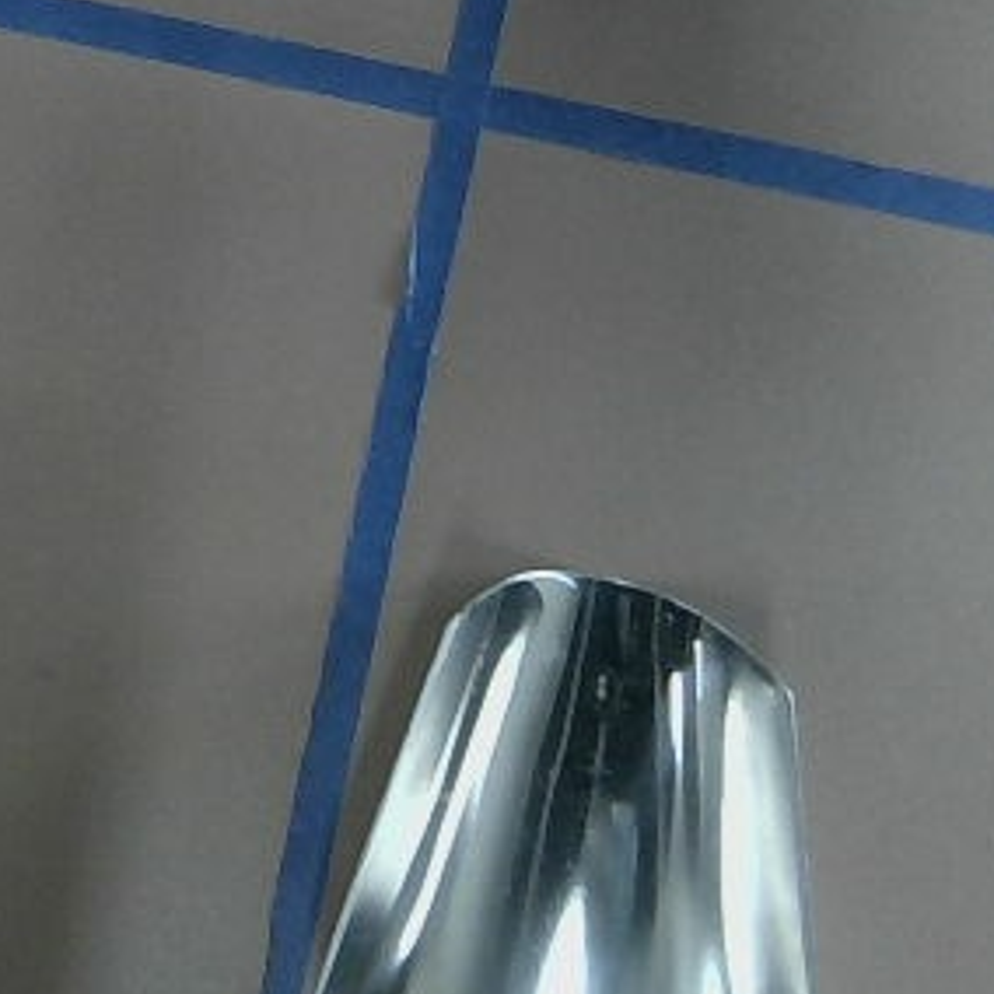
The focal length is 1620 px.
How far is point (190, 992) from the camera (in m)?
0.34
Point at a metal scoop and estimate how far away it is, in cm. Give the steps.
Position in the image: (565, 978)
Opposite edges: (358, 866), (799, 866)
Size in the image = 799 - 358 = 441 px
Actual size: about 9.0 cm
Distance from the camera = focal length * actual size / size in the image = 1620 * 9.0 / 441 = 33.1 cm
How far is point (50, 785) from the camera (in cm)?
34.4
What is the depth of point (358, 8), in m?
0.35
